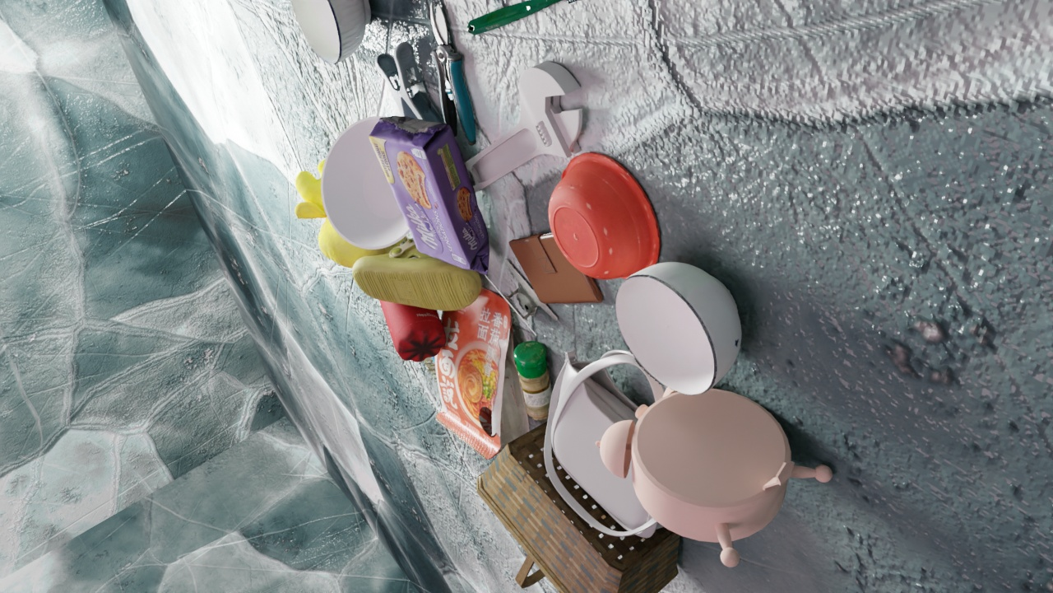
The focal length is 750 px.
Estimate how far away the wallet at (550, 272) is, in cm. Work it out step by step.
Edges: (509, 242), (602, 300)
Real size: about 12.0 cm
Size in pixels = sqrt((602 - 509)^2 + (300 - 242)^2) = 110 px
Depth = focal length * real size / size in pixels = 750 * 12.0 / 110 = 81.8 cm
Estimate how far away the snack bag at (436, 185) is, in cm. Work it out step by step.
Edges: (403, 117), (468, 270)
Real size: about 19.4 cm
Size in pixels = sqrt((468 - 403)^2 + (270 - 117)^2) = 166 px
Depth = focal length * real size / size in pixels = 750 * 19.4 / 166 = 87.7 cm
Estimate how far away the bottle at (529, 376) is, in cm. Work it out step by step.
Edges: (528, 341), (537, 421)
Real size: about 10.5 cm
Size in pixels = sqrt((537 - 528)^2 + (421 - 341)^2) = 81 px
Depth = focal length * real size / size in pixels = 750 * 10.5 / 81 = 97.2 cm
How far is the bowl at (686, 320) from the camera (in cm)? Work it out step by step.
Edges: (680, 262), (680, 393)
Real size: about 11.0 cm
Size in pixels = 393 - 262 = 131 px
Depth = focal length * real size / size in pixels = 750 * 11.0 / 131 = 63.0 cm
